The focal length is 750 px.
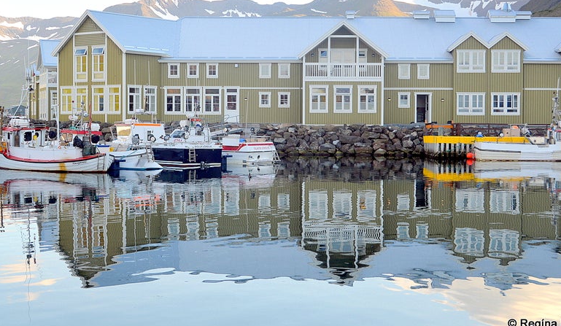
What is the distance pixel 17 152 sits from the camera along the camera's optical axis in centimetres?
3867

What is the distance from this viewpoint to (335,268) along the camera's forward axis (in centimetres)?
1482

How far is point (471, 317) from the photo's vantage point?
37.9ft

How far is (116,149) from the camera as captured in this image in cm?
3955

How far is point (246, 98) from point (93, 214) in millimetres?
32478

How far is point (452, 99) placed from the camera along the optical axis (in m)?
52.9

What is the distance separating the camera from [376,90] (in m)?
51.8

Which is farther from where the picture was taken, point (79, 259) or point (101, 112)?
point (101, 112)

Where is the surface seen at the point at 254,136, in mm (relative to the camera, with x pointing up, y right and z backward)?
(1749, -1699, -49716)

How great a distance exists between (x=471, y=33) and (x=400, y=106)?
278 inches

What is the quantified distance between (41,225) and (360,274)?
9.83 metres

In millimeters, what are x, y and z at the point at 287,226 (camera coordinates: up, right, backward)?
(-1693, 195, -19937)

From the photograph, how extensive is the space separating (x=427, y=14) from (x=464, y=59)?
7.83 m

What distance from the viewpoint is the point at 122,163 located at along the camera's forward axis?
38.6 meters

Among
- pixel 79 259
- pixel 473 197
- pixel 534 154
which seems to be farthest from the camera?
pixel 534 154

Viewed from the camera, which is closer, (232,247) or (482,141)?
(232,247)

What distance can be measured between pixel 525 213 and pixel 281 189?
10.1 m

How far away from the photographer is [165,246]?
55.4 feet

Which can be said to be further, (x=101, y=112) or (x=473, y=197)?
(x=101, y=112)

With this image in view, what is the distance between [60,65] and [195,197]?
3070cm

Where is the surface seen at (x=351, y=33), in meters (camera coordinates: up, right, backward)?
(9.06, 4.99, -52.02)

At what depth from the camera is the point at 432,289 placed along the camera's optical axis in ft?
43.1

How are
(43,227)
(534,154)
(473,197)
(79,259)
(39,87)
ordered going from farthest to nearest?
1. (39,87)
2. (534,154)
3. (473,197)
4. (43,227)
5. (79,259)
